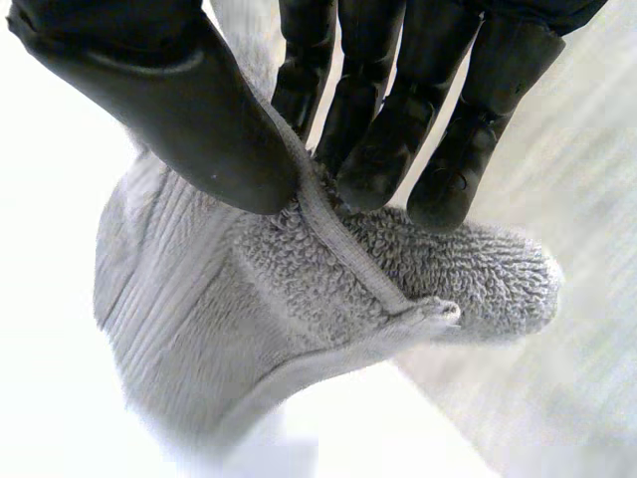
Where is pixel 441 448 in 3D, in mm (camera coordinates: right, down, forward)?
(190, 321, 586)

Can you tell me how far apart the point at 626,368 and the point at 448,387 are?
0.222 m

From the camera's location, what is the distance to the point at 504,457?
0.540 metres

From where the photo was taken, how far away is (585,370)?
49.8cm

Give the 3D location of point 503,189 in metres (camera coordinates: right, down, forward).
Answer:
(0.272, -0.067, 0.565)

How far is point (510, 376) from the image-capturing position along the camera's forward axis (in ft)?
1.782

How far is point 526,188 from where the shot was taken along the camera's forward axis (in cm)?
54.9

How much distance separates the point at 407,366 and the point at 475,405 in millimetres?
110

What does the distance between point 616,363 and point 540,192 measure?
0.234 m

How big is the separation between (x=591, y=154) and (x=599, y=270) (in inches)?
5.96

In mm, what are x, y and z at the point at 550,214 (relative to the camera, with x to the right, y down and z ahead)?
(321, -29, 531)

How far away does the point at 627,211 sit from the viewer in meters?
0.486

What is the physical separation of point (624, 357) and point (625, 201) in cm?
19.3

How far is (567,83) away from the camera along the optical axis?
20.96 inches

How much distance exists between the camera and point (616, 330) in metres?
0.484

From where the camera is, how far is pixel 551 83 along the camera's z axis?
54.3cm

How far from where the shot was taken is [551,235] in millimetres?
528

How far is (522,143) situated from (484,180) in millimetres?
71
